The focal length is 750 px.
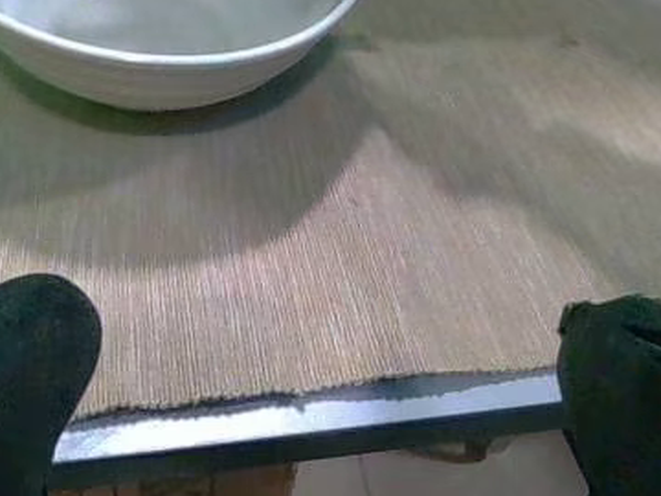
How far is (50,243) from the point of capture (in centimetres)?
25.0

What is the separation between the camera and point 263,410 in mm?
218

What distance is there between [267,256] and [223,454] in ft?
0.24

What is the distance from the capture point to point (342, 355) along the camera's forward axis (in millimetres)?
234

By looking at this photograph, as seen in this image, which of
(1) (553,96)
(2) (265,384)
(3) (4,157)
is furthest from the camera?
(1) (553,96)

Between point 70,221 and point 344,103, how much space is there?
129 millimetres

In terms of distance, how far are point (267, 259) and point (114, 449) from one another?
8.4 centimetres

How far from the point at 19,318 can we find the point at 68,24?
0.896 feet

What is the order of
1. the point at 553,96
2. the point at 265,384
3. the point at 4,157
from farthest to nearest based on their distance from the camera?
the point at 553,96 → the point at 4,157 → the point at 265,384

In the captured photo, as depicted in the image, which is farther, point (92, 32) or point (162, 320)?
point (92, 32)

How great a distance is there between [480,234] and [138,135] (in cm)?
13.8

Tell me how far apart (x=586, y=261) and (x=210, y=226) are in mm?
134

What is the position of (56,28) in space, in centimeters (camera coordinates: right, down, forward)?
(-11.8, -9.5, 31.3)

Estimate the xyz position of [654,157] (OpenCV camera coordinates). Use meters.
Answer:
(0.133, -0.038, 0.324)

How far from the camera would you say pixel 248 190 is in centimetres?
28.0

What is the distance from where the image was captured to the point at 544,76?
35.8 cm

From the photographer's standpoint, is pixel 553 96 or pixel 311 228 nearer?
pixel 311 228

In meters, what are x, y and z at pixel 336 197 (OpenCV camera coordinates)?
(0.002, -0.019, 0.283)

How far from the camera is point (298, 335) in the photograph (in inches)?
9.35

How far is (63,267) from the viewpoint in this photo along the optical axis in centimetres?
24.4

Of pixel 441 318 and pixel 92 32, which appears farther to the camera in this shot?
pixel 92 32

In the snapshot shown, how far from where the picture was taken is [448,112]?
328mm

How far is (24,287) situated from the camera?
86 millimetres
